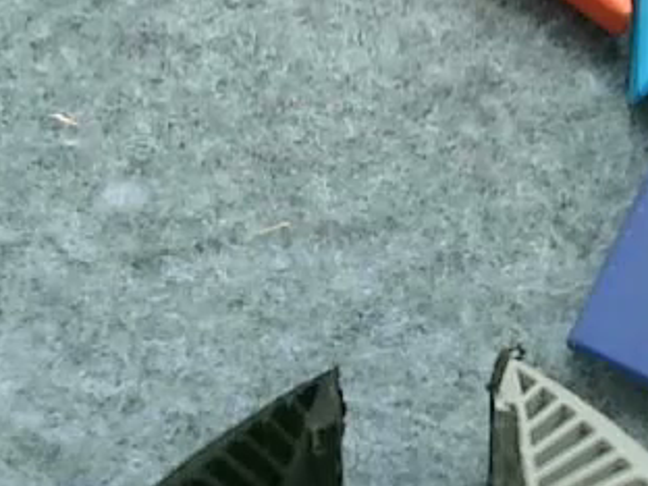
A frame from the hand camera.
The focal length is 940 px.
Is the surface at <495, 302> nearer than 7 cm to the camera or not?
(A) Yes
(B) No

(B)

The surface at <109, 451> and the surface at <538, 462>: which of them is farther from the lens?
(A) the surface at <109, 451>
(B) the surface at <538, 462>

(A)

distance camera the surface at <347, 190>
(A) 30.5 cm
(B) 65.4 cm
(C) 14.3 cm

(C)

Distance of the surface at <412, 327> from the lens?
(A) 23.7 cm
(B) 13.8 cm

(B)

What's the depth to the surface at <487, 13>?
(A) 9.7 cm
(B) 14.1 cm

(B)

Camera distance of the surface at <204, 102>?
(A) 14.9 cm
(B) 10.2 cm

(A)

